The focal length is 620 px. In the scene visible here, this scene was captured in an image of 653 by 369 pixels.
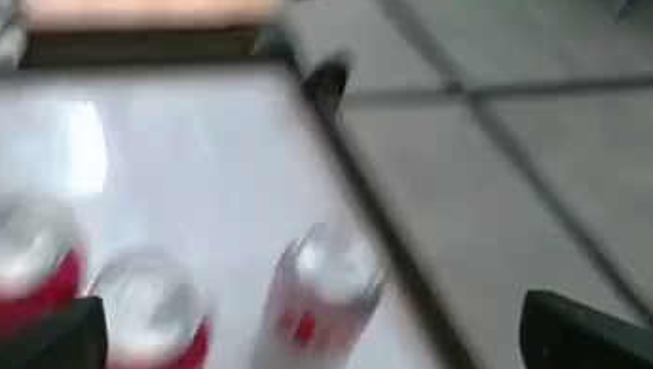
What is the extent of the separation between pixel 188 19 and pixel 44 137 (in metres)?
0.247

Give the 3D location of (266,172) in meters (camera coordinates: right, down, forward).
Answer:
(-0.057, -0.011, 0.578)

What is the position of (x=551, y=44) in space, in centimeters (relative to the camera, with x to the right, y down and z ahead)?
(93.6, -58.2, 278.2)

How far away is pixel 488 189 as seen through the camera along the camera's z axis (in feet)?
6.576

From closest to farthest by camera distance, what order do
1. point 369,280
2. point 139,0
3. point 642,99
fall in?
1. point 369,280
2. point 139,0
3. point 642,99

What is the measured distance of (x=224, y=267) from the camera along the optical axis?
0.489 meters

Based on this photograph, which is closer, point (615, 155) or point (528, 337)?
point (528, 337)

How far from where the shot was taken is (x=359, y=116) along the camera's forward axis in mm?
2101

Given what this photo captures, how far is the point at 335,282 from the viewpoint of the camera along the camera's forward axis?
0.354 meters

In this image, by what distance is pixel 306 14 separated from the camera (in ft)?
8.177

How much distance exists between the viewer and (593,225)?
1.995 metres

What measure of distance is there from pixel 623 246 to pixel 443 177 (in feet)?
1.869

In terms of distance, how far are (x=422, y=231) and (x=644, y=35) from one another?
6.158 ft

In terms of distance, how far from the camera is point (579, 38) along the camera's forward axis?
2.867 m

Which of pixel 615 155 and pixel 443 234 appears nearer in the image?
pixel 443 234

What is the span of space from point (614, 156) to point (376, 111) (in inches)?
33.82

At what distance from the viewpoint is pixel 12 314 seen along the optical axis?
9.69 inches

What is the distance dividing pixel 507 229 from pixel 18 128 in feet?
5.216

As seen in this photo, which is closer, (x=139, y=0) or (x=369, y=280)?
(x=369, y=280)

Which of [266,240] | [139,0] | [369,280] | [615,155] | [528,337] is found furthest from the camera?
[615,155]

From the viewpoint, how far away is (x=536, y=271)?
179.4 centimetres

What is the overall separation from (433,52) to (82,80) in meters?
2.060

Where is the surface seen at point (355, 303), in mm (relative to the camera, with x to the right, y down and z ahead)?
(16, 68, 351)
